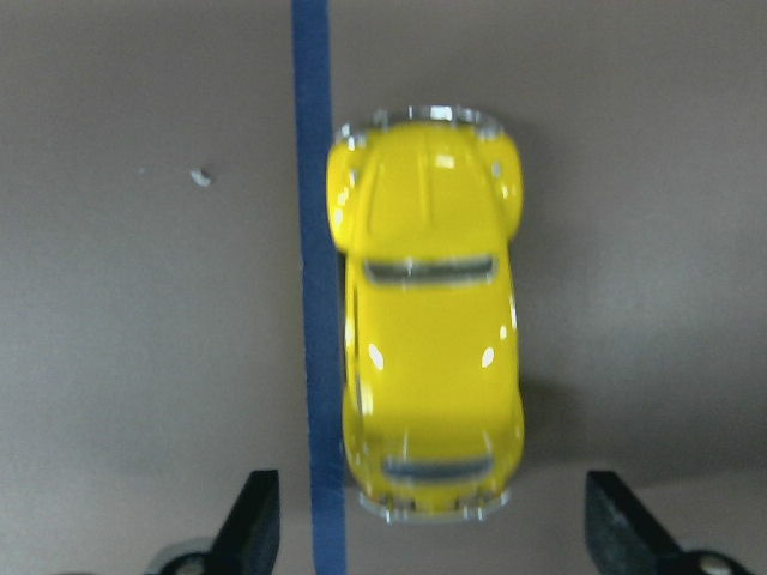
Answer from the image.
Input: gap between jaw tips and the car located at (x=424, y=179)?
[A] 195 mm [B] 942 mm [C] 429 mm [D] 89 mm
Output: D
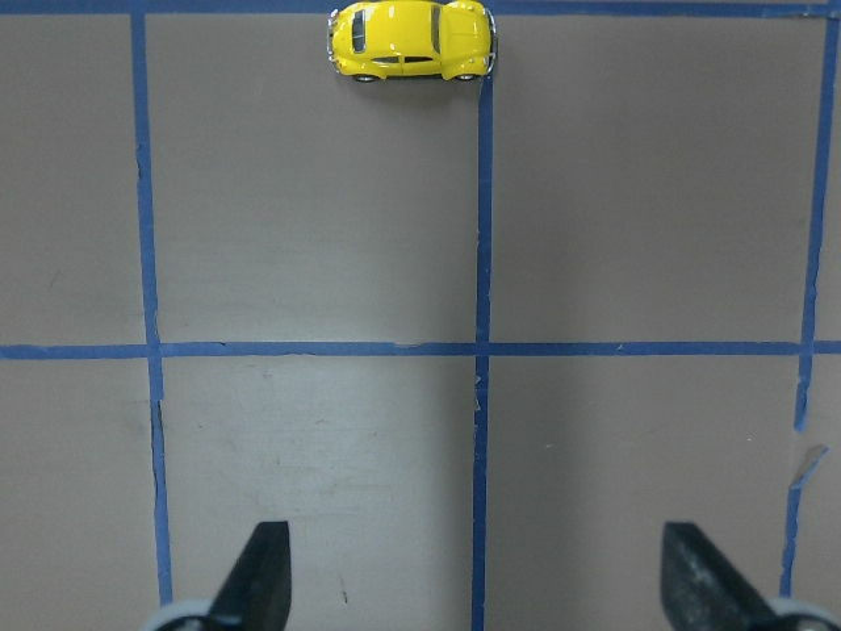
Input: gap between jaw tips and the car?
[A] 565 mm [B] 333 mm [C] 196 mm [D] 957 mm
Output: B
